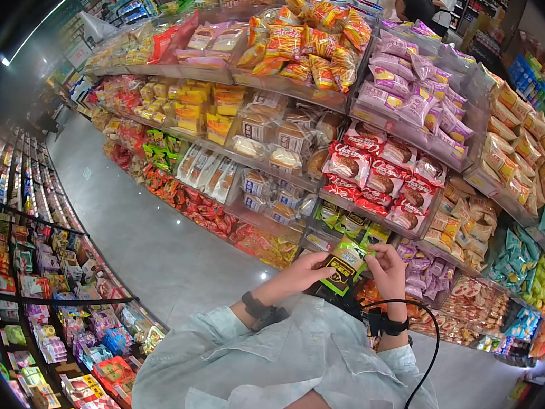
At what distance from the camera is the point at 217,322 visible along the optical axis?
1.213 feet

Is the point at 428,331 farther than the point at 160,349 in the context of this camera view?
Yes

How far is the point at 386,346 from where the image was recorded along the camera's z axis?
0.345m

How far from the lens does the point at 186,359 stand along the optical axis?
0.805 feet

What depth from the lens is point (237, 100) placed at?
0.616m

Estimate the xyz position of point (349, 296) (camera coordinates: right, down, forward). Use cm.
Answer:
(18.6, 22.5, 45.9)

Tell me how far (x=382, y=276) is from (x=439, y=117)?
362 millimetres

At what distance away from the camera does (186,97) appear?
62.5 cm

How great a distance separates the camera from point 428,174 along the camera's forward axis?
395mm

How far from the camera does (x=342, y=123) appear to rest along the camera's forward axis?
1.625 ft

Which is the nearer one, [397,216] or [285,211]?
[397,216]

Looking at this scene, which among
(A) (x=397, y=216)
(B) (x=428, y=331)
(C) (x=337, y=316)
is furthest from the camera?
(B) (x=428, y=331)

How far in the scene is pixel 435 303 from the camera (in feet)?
1.860

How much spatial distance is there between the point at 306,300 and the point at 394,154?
387 millimetres

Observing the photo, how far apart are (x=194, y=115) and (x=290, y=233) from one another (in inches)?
22.54

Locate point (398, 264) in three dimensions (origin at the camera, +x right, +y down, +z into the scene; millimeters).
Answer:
(259, 123, 369)

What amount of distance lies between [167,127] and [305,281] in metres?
0.685

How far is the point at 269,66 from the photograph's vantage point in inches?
14.73

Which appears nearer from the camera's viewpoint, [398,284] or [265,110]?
[398,284]

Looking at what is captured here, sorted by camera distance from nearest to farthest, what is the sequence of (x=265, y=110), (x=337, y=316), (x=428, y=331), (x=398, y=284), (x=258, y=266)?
(x=398, y=284) → (x=337, y=316) → (x=265, y=110) → (x=428, y=331) → (x=258, y=266)

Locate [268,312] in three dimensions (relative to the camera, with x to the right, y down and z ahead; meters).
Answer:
(-0.010, 0.223, 0.402)

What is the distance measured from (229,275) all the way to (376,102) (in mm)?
1447

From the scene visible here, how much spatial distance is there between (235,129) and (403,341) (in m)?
0.704
